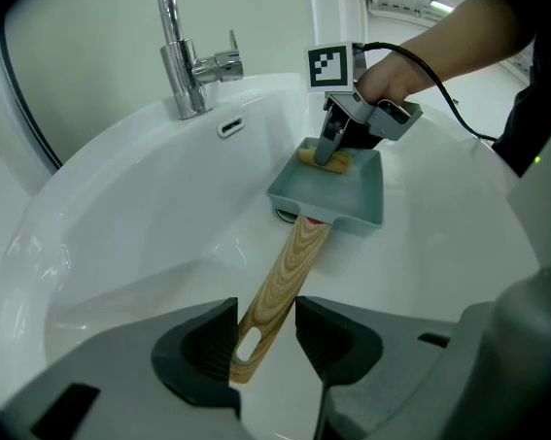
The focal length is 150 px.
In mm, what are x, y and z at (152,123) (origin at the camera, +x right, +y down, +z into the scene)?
(-163, -134, 140)

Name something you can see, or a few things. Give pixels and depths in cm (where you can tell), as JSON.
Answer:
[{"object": "teal square pan", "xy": [346, 190], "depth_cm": 24.9}, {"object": "chrome tap", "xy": [181, 58]}]

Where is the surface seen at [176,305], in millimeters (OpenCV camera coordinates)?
(-114, 99, 133)

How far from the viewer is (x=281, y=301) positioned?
99 millimetres

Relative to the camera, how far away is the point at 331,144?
8.19 inches

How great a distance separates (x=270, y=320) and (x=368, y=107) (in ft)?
0.79

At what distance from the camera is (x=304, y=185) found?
10.16 inches

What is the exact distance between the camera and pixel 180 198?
13.8 cm

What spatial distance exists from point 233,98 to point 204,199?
210 mm

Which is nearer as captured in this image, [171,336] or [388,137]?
[171,336]

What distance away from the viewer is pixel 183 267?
14.8 cm

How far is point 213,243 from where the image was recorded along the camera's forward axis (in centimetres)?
18.2

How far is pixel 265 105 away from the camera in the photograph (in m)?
0.22

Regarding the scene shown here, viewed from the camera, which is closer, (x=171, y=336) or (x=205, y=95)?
(x=171, y=336)

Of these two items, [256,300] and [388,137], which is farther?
[388,137]

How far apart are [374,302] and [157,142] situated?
30.5 cm

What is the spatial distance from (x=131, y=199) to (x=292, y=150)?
30.7cm

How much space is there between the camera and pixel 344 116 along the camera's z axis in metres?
0.17
